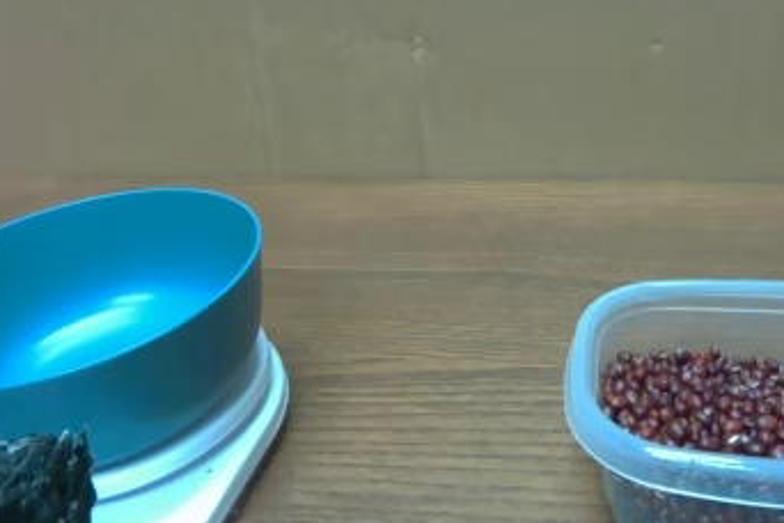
which closer to hand, the bright blue bowl at (65,329) or the white scale at (202,478)	white scale
